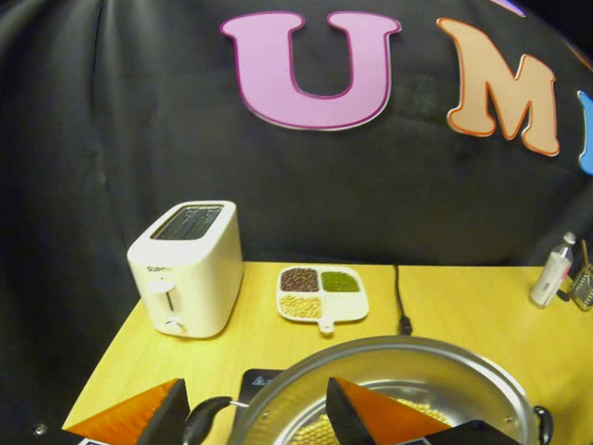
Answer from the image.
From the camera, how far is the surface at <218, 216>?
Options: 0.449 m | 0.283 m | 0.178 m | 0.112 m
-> 0.449 m
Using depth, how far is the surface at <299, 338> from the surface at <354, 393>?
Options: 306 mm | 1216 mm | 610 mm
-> 306 mm
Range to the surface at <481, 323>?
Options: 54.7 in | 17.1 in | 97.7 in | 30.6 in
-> 17.1 in
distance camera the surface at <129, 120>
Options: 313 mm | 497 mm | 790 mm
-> 497 mm
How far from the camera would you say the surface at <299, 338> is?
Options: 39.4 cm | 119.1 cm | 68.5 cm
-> 39.4 cm
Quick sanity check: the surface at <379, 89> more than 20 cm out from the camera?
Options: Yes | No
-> Yes
